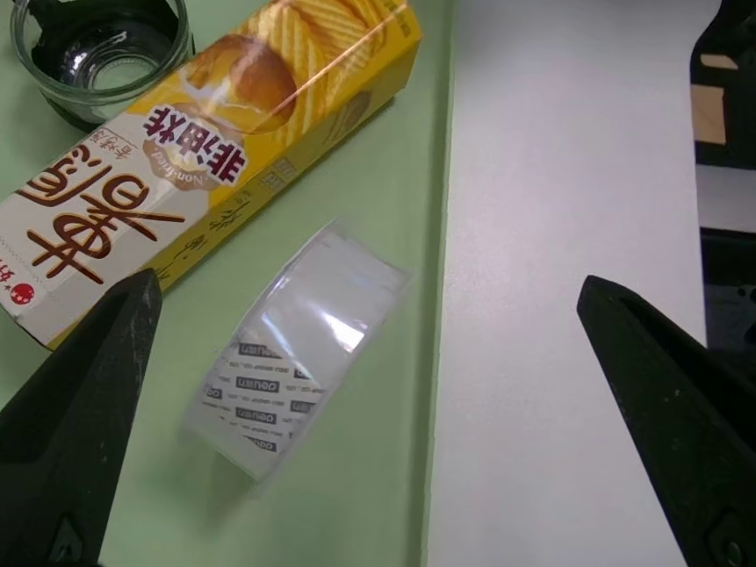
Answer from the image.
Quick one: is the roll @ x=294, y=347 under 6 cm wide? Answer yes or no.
yes

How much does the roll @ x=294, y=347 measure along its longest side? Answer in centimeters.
8.5 cm

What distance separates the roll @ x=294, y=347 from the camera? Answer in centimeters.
17.0 cm

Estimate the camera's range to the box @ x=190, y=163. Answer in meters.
0.223 m

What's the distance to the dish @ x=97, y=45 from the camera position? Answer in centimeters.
28.3 cm

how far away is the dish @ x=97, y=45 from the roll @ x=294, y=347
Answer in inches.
8.3 in

